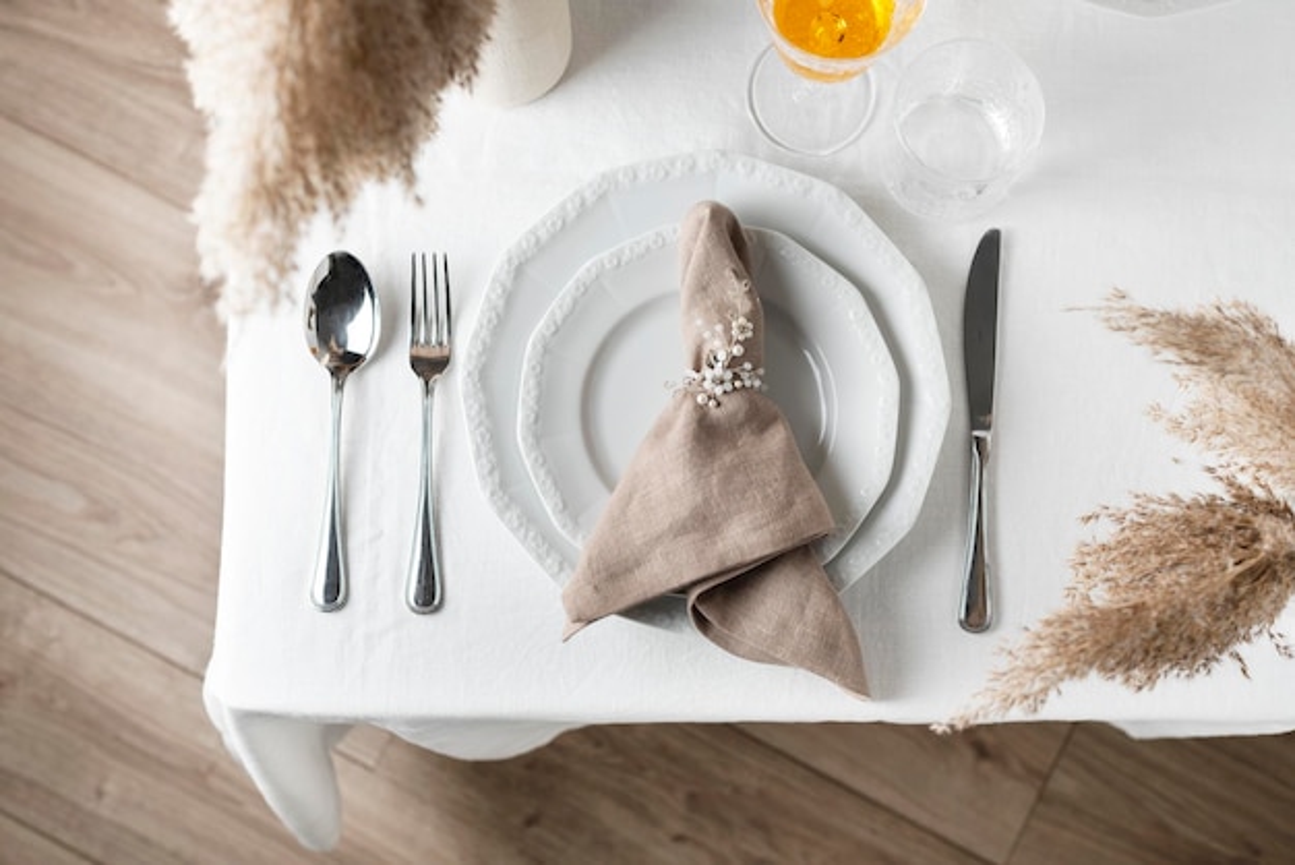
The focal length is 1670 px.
Estimate how far from the lens the silver fork is.
[A] 59.8cm
[B] 227.3cm
[C] 93.3cm
[D] 145.7cm
Answer: C
Estimate how far from the lens the silver knife is.
[A] 93.0cm
[B] 23.8cm
[C] 12.0cm
[D] 47.0cm
Answer: A
Estimate how far from the lens the beige linen napkin at pixel (720, 491) is.
[A] 87.1cm
[B] 38.3cm
[C] 57.8cm
[D] 25.4cm
Answer: A
Estimate how far from the lens the silver spoon is.
[A] 194.6cm
[B] 93.6cm
Answer: B
Estimate how far from the lens the drinking glass at pixel (960, 129) is.
[A] 156.9cm
[B] 96.1cm
Answer: B
